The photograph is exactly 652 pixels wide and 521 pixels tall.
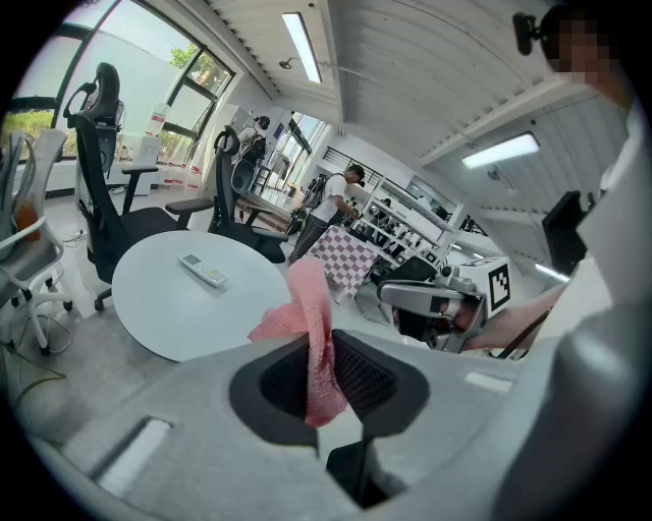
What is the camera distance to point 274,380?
62 millimetres

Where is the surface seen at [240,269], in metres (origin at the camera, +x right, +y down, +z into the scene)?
(-0.278, 0.040, 0.467)

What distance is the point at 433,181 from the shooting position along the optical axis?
2899 millimetres

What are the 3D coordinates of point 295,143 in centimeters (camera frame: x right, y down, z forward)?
(-103.3, -393.8, 459.5)

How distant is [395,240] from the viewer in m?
2.800

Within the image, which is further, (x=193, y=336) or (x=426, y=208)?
(x=426, y=208)

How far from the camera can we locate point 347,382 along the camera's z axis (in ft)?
0.287

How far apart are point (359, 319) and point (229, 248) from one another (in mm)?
1661

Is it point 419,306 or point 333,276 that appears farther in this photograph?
point 333,276

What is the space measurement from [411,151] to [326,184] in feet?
8.577

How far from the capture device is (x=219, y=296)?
1.101 ft

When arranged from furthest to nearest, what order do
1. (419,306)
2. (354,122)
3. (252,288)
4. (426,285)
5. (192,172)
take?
(354,122)
(192,172)
(252,288)
(426,285)
(419,306)

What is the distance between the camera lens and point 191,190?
2203 millimetres

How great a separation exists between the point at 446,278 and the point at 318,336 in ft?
0.738

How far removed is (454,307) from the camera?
164 mm

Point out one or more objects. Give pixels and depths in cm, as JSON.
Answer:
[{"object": "cloth", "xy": [312, 336], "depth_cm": 9.7}, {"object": "remote", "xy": [204, 270], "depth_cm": 34.3}]

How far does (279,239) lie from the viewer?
934 mm

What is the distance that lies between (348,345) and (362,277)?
5.218 ft
